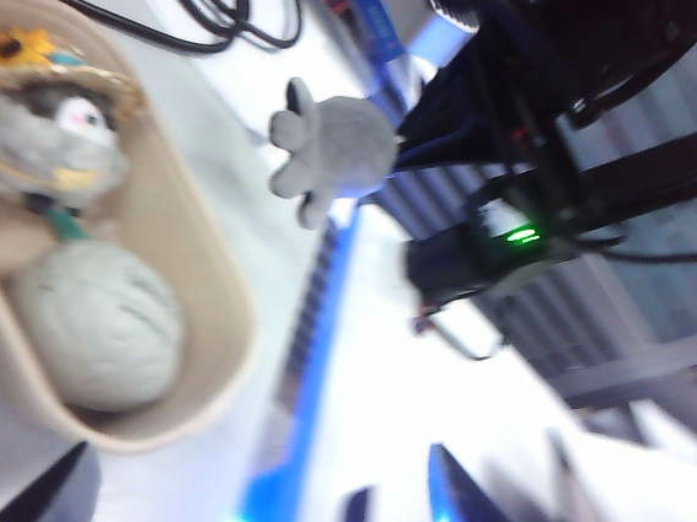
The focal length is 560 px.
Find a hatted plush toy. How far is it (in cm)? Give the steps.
Position in the image: (42, 113)
Edges: (20, 30), (142, 405)
Apparent span = √((142 - 20)² + (405 - 30)²) = 394 px
Real span ≈ 15.2 cm
Depth = focal length · real span / apparent span = 560 · 15.2 / 394 = 21.6 cm
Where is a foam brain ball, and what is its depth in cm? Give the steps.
Position in the image: (102, 318)
Edges: (65, 244), (145, 403)
Apparent span = √((145 - 65)² + (403 - 244)²) = 178 px
Real span ≈ 6.8 cm
Depth = focal length · real span / apparent span = 560 · 6.8 / 178 = 21.4 cm
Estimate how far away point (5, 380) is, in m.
0.191
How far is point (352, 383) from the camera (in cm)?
37.5
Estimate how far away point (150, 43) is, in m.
0.363
